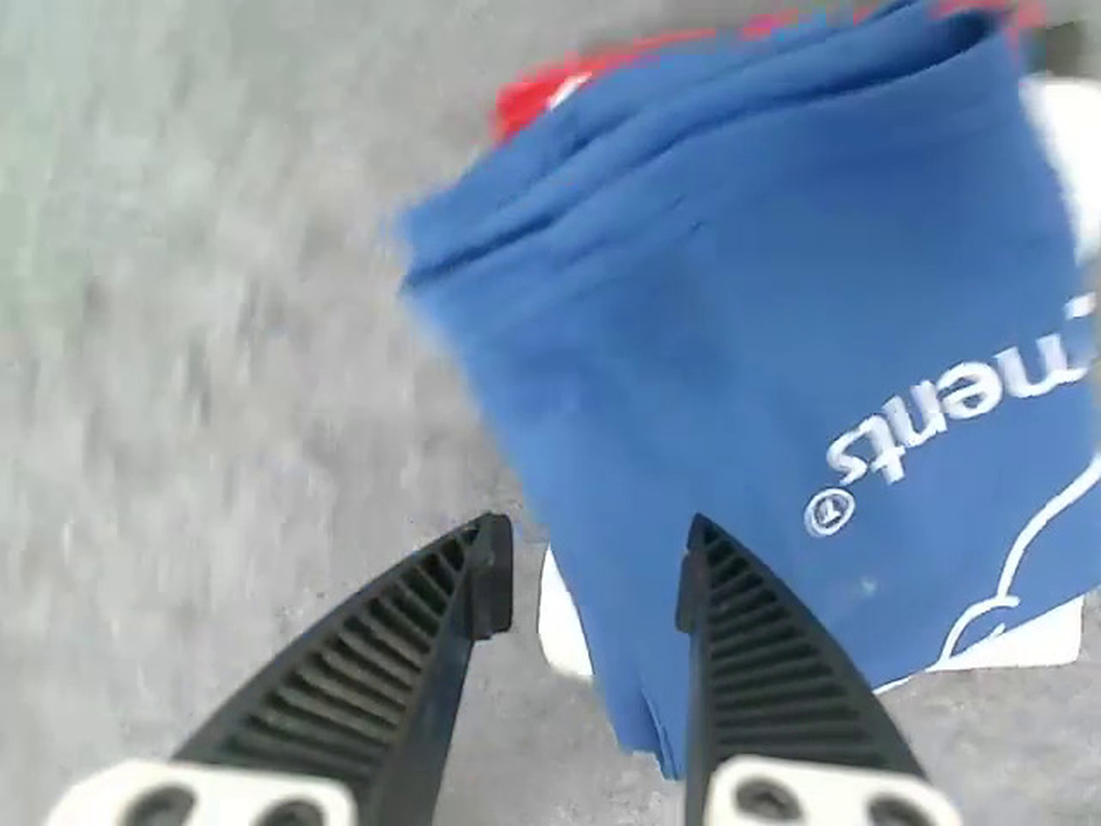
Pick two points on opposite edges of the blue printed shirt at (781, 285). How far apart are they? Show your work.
Actual size ≈ 16.6 cm
Edge pixels: (707, 37), (900, 684)
Apparent size = √((900 − 707)² + (684 − 37)²) = 675 px
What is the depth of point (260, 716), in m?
0.08
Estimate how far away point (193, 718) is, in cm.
26.9
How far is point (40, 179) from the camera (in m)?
0.23
